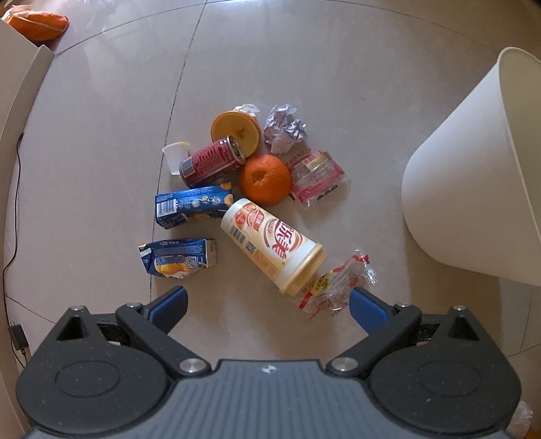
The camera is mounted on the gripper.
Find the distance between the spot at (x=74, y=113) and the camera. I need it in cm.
44.7

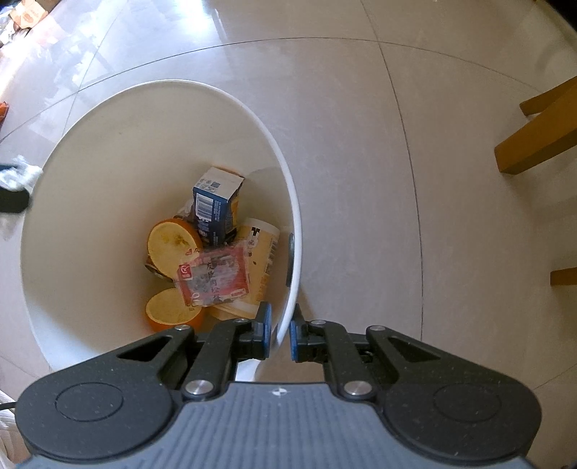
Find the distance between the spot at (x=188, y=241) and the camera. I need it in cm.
30.3

